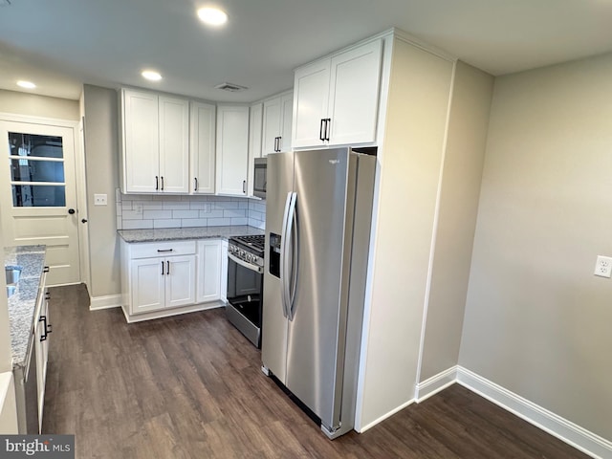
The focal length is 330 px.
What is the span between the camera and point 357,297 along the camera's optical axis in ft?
6.59

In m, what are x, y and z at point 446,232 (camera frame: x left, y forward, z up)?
(-1.03, 2.40, -0.02)

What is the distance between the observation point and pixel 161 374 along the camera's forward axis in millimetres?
2586

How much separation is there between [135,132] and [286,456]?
3220 millimetres

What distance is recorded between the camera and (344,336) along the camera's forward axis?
77.6 inches

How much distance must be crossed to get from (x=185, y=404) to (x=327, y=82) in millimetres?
2422

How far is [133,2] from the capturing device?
1.67m

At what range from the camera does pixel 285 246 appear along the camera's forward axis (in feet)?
7.18

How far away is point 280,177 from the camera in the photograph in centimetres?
233

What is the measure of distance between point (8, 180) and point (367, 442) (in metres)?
4.80

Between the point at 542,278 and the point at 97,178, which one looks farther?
the point at 97,178

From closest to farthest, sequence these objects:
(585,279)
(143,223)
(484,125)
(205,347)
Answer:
(585,279) < (484,125) < (205,347) < (143,223)

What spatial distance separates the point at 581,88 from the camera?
2.05m

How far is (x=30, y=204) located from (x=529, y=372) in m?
5.54

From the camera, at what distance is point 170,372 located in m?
2.62

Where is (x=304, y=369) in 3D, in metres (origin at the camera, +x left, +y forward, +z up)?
(0.01, 2.20, -0.94)

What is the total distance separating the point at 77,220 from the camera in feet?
14.3

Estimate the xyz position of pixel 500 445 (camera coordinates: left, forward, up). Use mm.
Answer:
(-1245, 2082, -1379)

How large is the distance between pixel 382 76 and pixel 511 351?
217cm

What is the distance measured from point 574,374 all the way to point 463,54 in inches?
86.3

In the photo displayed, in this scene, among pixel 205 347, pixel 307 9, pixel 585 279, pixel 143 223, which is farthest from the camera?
pixel 143 223

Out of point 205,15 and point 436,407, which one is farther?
point 436,407

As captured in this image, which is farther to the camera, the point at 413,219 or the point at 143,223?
the point at 143,223
